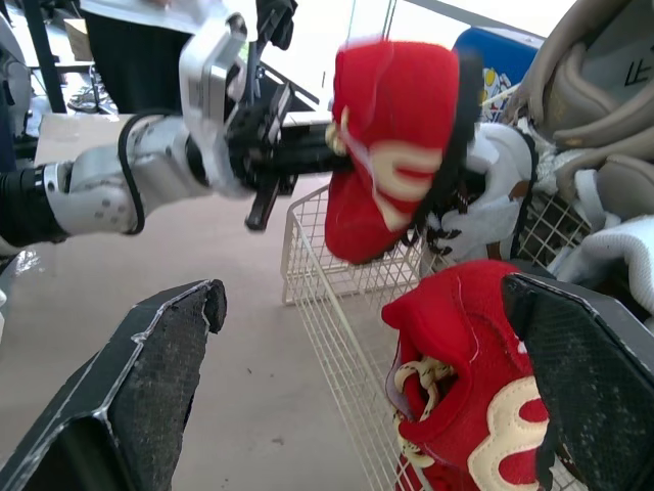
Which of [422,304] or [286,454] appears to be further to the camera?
[286,454]

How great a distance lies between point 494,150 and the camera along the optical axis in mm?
223

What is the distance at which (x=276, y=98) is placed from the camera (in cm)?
24.8

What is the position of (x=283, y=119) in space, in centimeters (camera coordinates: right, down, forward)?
(-2.7, -8.0, 25.5)

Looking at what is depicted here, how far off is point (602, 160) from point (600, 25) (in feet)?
0.248

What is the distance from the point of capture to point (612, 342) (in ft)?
0.216

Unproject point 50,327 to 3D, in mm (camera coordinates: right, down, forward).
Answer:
(-224, 66, 322)

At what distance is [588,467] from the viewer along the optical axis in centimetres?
7.1

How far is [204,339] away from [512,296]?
0.246 ft

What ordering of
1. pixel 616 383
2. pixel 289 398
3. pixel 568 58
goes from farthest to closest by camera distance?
pixel 289 398, pixel 568 58, pixel 616 383

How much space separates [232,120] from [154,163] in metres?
0.079

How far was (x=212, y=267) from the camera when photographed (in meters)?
0.407

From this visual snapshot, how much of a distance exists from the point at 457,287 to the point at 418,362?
0.039 m

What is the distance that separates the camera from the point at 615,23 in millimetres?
215

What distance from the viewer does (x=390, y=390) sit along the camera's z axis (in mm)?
175

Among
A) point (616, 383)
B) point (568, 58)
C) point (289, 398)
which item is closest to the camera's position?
point (616, 383)

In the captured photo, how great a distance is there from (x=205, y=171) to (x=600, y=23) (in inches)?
9.66

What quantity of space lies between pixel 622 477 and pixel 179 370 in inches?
3.13

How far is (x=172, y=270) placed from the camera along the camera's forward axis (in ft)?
1.300

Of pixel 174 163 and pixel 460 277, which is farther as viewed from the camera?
pixel 174 163

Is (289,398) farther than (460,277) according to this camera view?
Yes

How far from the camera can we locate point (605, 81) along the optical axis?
21.8cm

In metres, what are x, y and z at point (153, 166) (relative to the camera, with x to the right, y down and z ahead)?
(-0.124, -0.057, 0.286)
